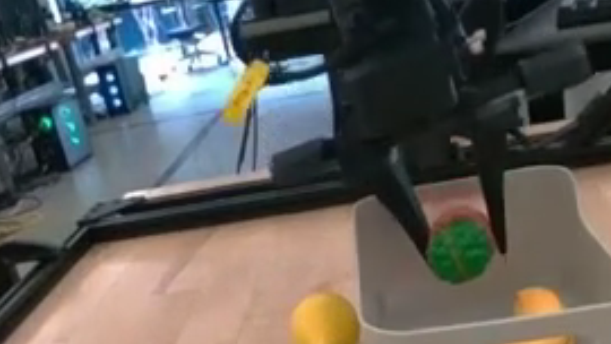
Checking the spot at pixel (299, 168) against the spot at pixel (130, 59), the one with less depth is the spot at pixel (299, 168).
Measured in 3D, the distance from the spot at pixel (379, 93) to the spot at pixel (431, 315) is 17.0 cm.
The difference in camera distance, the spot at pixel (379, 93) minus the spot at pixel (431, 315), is -9.7 cm.
